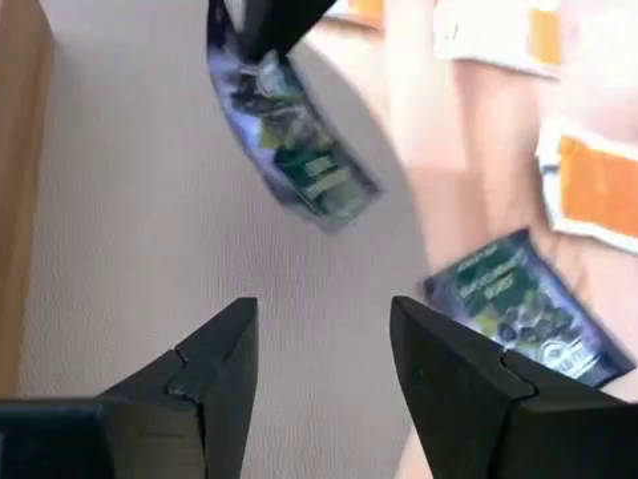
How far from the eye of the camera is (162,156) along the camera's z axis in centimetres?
20.3

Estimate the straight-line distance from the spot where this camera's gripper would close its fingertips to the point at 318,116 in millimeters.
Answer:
65

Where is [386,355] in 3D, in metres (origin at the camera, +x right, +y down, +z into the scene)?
(0.027, 0.048, 0.179)

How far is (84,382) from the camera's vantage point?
15.4cm

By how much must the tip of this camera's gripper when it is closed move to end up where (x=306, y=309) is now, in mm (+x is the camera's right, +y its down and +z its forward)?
(-8, 9, 72)

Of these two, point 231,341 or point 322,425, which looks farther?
point 322,425

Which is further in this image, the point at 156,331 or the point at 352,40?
the point at 352,40

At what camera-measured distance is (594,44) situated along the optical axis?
30.2 cm

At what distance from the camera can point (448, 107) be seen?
252mm

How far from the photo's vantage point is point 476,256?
0.681 feet

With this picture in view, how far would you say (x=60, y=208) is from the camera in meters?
0.182

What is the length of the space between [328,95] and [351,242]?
0.296 ft

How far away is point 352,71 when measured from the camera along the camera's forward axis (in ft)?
0.827

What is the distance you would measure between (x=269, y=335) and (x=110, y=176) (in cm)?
10.4

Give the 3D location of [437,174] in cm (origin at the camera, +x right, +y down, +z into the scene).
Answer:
(6.1, -3.3, 22.9)

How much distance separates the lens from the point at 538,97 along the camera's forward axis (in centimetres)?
26.9

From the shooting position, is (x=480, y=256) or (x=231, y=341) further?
(x=480, y=256)

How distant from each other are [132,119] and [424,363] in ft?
0.616

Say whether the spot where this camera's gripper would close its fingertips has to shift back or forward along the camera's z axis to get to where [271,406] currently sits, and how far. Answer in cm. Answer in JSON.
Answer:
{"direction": "forward", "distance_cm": 5.3}

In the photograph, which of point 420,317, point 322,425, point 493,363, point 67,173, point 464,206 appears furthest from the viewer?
point 464,206

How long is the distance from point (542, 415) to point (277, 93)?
4.17 inches

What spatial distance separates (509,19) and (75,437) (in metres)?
0.339

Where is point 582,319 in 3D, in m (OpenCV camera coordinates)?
(0.119, 0.037, 0.203)

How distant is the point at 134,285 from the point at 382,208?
11.8 cm

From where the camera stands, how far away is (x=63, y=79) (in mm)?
213

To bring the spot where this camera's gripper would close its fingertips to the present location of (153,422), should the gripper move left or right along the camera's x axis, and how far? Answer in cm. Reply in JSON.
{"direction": "left", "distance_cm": 1.9}

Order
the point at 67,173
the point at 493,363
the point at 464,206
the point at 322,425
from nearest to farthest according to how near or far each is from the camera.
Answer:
the point at 493,363 < the point at 322,425 < the point at 67,173 < the point at 464,206
